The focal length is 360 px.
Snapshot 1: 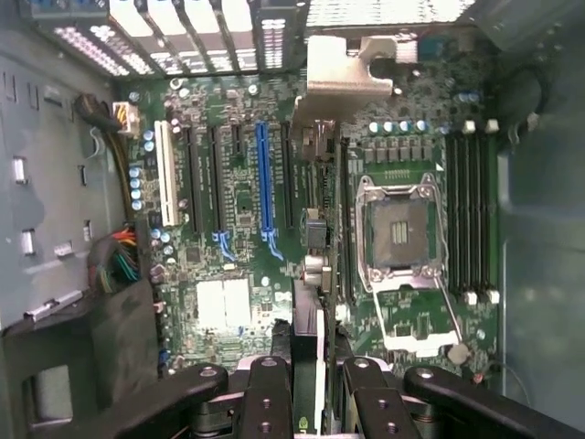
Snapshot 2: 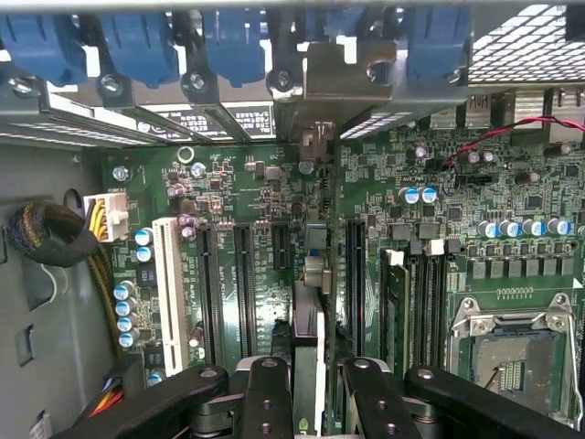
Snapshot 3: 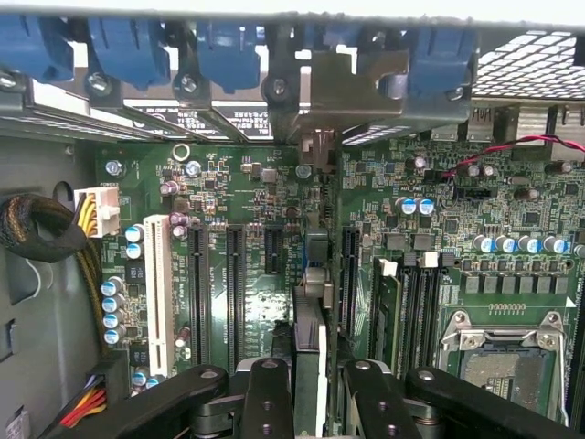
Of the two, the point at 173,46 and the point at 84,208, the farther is the point at 84,208.
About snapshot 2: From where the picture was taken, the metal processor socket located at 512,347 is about 21.3 cm away.
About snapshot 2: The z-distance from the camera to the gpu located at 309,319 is 13.6 cm.
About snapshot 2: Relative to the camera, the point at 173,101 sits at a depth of 8.9 cm.
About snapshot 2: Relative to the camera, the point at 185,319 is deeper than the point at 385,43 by 12.2 cm.
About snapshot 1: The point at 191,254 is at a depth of 31.5 cm.
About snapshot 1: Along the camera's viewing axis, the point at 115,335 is 22.9 cm out.
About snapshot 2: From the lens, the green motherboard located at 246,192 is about 19.9 cm away.
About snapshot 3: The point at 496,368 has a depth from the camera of 21.2 cm.
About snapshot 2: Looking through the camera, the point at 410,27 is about 7.3 cm away.
